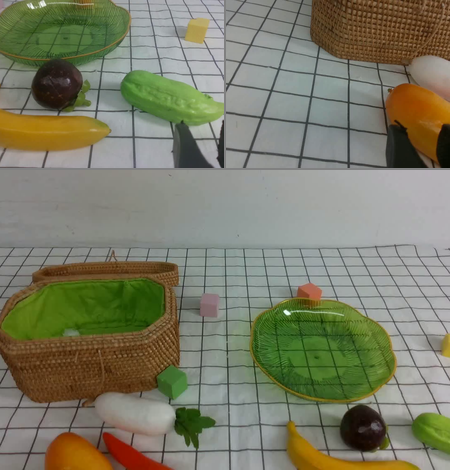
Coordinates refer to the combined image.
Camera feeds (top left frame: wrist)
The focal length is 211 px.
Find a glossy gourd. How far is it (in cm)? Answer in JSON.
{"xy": [168, 97], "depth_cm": 24.3}
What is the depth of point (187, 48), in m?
0.39
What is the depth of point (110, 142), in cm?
24.6
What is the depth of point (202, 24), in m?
0.39
